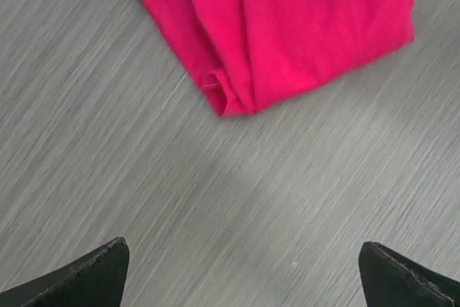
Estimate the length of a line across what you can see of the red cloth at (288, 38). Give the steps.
Real size ~ 18.2 cm
Edge pixels: (166, 38), (413, 38)
Size in the image = 413 - 166 = 247 px
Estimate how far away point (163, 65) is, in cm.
30.2
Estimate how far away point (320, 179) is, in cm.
30.8
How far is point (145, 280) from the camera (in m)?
0.303
